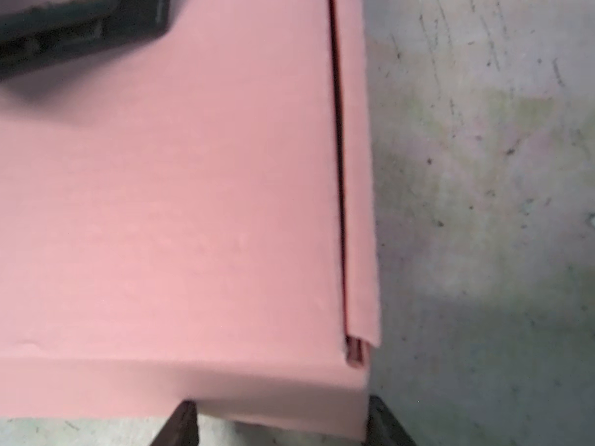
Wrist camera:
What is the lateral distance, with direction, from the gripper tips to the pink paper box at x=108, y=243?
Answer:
Maybe 3.8 cm to the left.
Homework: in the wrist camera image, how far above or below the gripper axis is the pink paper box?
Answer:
Moving 4.8 cm up aligns it.
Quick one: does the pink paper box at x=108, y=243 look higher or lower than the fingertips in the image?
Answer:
In the image, the pink paper box at x=108, y=243 appears higher than the fingertips.
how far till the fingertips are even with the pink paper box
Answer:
The pink paper box is 0.7 cm ahead.
